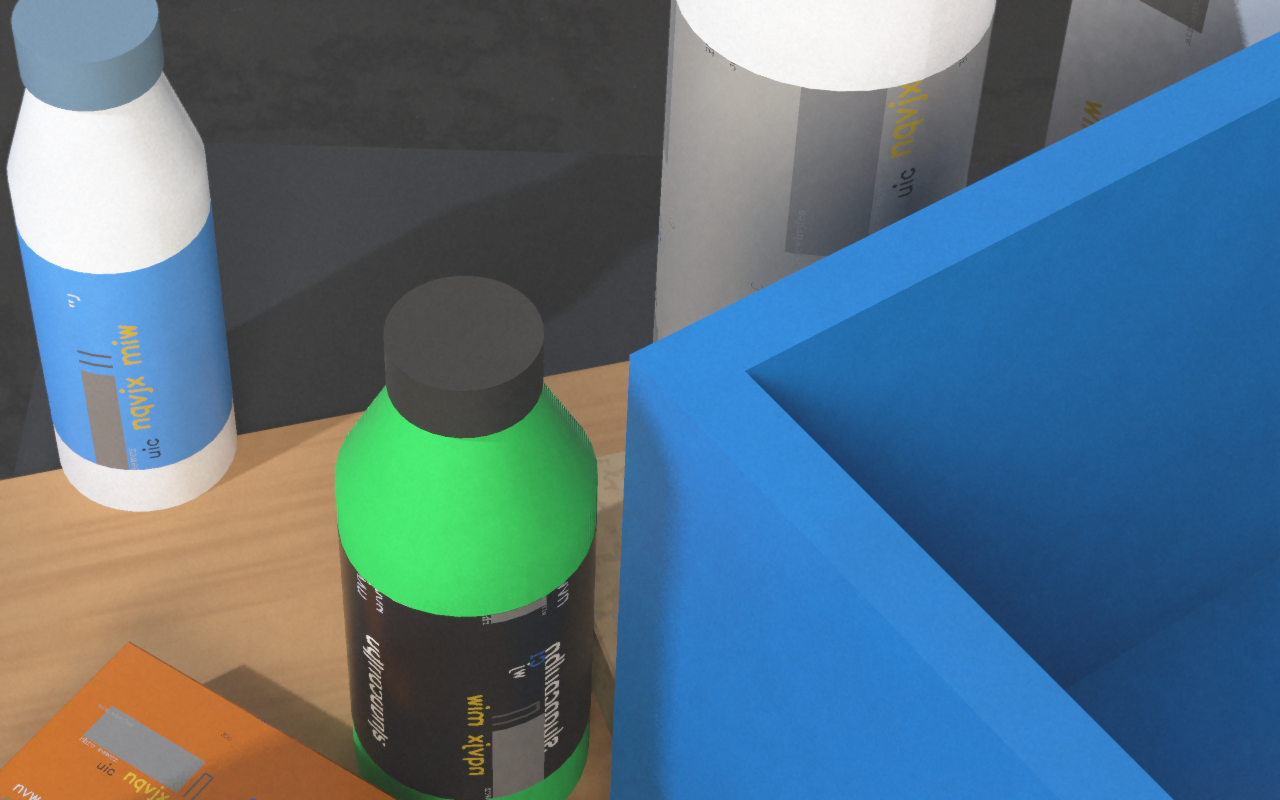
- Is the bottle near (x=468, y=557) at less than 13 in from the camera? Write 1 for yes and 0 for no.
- 0
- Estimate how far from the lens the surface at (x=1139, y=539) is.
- 23.3 in
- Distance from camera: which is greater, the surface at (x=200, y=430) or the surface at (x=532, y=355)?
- the surface at (x=200, y=430)
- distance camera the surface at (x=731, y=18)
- 22.0 in
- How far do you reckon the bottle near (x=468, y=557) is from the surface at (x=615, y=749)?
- 1.9 in
